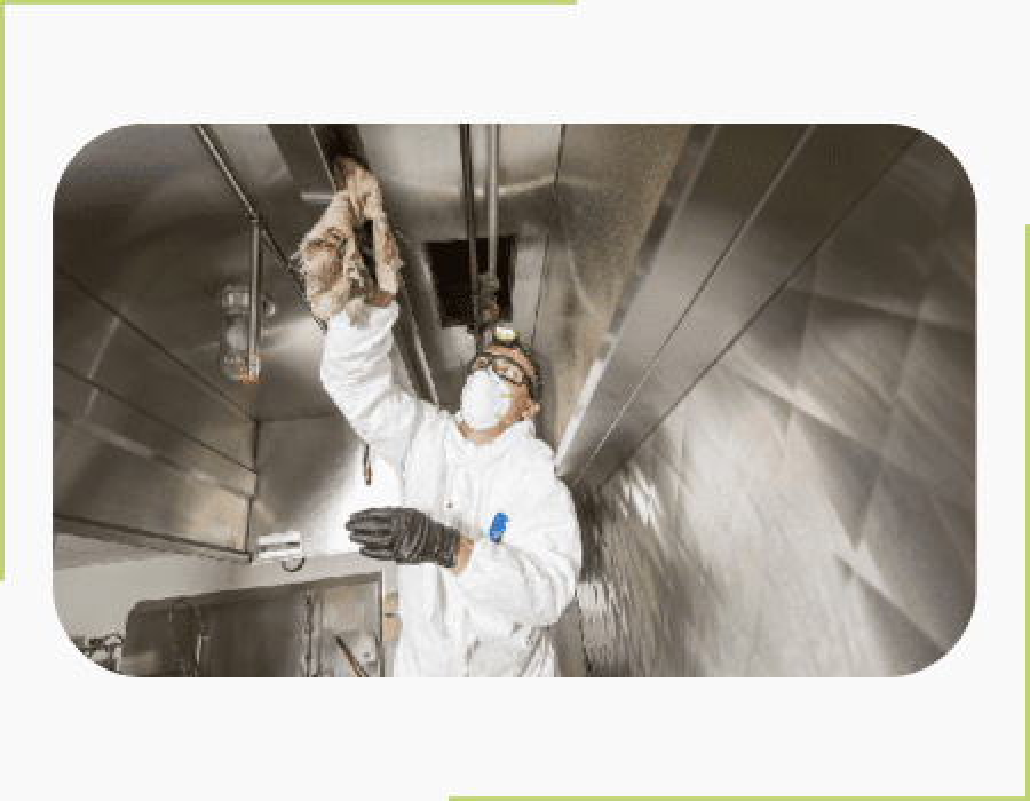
Is the cloth rag's width bigger than 0.18 m?
Yes

Would the black glove make it through a 0.2 m-wide passage?
Yes

What is the maximum extent of the black glove? Tell me briefly.
Looks like 0.25 m.

I want to know how far the black glove is from the camera. Tell me briefly.
Estimated at 2.12 m.

